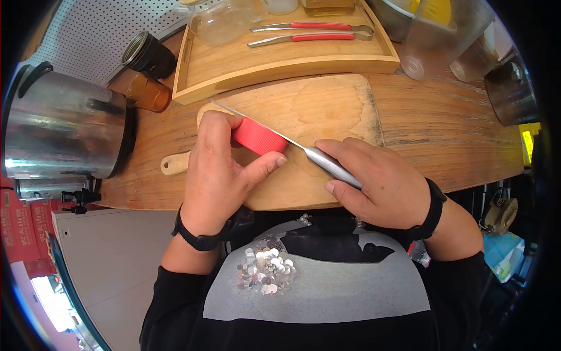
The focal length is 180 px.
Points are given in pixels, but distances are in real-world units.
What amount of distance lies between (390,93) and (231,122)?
0.241 m

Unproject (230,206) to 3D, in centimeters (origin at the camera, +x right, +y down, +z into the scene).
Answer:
(-4.1, 3.2, 18.1)

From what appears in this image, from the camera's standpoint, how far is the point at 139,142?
1.083 feet

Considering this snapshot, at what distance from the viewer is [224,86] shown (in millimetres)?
255

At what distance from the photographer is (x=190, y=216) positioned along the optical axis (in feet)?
0.600

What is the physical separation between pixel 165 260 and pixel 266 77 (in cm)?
34.7

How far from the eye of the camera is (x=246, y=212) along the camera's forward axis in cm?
23.1

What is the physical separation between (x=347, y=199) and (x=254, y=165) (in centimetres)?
10.0

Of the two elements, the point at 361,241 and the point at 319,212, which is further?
the point at 319,212

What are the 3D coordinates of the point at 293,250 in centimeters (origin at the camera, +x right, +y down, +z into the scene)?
(2.6, 8.5, 19.2)

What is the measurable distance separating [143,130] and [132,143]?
1.96 inches

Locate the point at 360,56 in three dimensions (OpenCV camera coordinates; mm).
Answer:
(127, -167, 188)

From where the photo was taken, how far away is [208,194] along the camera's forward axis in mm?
170

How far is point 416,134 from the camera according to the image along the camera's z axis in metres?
0.204

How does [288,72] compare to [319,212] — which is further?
[319,212]

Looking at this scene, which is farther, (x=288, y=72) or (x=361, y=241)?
(x=288, y=72)

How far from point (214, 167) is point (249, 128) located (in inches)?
2.26

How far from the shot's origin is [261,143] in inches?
7.50

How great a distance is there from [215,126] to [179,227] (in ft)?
0.427

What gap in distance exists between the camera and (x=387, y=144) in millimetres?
218

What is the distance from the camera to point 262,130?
190 mm
